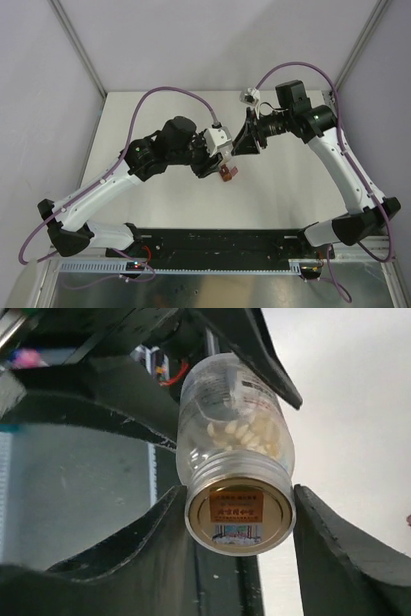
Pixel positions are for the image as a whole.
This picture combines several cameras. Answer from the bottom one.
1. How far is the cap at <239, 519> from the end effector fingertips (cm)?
1.7
